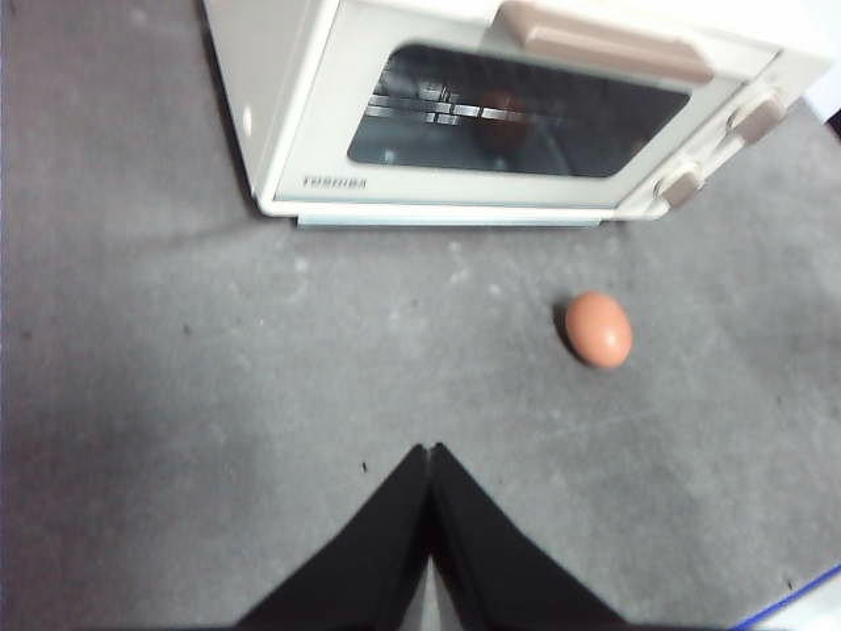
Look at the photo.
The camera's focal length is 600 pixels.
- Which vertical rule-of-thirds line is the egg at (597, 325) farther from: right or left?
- left
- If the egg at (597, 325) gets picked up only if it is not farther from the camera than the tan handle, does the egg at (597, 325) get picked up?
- no
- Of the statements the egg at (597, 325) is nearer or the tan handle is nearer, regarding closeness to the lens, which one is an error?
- the egg is nearer
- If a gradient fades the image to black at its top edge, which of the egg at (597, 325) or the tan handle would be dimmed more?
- the tan handle
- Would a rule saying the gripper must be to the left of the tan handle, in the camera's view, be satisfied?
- yes
